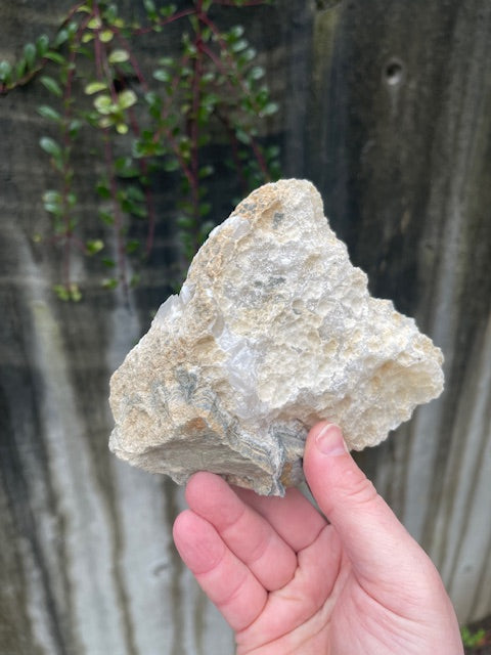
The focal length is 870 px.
Prompt: Width of the rock specimen seen at (269, 352) please. Answer in inches. Roughly is fine. Leave out the unit.
Response: 4

Prompt: Find the depth of the rock specimen seen at (269, 352). Answer in inches. Roughly is fine. Leave out the unit.
Response: 13

